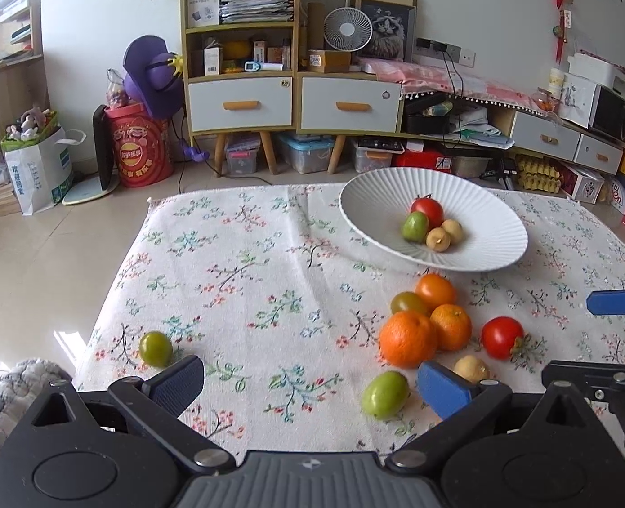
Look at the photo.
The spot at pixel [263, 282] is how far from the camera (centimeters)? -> 30.3
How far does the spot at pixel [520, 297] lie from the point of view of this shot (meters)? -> 0.294
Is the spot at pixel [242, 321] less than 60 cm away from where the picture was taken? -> yep
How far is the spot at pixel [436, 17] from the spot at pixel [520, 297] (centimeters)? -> 143.2
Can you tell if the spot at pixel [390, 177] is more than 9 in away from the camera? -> yep
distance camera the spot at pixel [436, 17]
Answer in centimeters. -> 114.2
